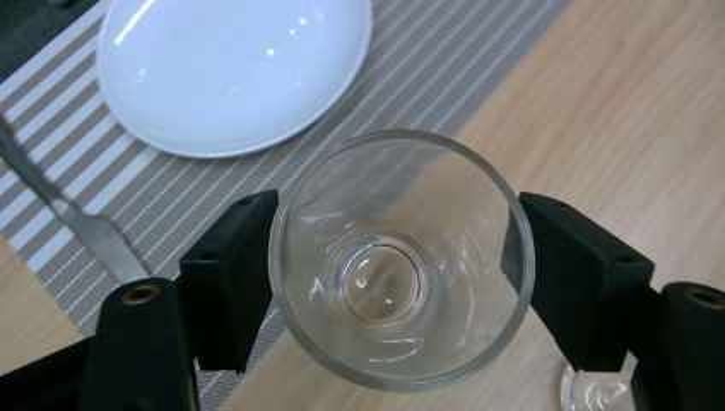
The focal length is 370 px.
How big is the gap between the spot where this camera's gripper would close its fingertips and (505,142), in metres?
0.161

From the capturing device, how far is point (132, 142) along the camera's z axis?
26.5cm

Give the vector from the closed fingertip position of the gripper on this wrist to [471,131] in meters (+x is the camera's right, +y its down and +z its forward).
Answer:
(0.062, -0.057, 0.133)

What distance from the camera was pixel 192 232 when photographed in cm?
24.2

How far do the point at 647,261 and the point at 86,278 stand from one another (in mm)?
291

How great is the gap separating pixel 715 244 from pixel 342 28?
269 millimetres

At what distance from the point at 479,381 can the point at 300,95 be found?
210 millimetres

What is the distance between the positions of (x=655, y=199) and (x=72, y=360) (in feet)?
0.918

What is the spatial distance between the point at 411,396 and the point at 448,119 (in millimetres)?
172

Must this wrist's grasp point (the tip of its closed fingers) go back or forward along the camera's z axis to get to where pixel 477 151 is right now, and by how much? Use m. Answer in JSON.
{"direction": "forward", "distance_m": 0.128}

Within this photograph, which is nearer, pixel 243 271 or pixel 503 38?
pixel 243 271

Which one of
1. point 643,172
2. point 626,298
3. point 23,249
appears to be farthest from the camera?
point 23,249

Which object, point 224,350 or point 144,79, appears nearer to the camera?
point 224,350

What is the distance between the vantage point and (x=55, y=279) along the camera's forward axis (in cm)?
24.1

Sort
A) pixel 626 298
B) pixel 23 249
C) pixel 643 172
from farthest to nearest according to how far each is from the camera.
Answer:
pixel 23 249
pixel 643 172
pixel 626 298

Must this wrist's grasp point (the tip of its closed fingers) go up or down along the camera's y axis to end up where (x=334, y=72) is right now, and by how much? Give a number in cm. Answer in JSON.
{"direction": "up", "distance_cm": 9.8}

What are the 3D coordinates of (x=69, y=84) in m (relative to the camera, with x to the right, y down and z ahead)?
(-0.226, -0.093, 0.283)

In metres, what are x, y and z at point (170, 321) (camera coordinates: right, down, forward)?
(-0.032, 0.019, 0.062)

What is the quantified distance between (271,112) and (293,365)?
0.535ft

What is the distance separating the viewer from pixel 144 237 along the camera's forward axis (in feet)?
0.800

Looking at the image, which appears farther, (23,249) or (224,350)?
(23,249)

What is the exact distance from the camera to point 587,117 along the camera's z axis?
242mm

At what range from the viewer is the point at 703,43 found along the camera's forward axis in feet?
0.818

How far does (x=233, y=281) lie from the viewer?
0.242 ft

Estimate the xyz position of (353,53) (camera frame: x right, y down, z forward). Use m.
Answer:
(-0.007, -0.103, 0.252)

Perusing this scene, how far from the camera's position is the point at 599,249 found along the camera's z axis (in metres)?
0.073

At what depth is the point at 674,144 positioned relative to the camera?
9.12 inches
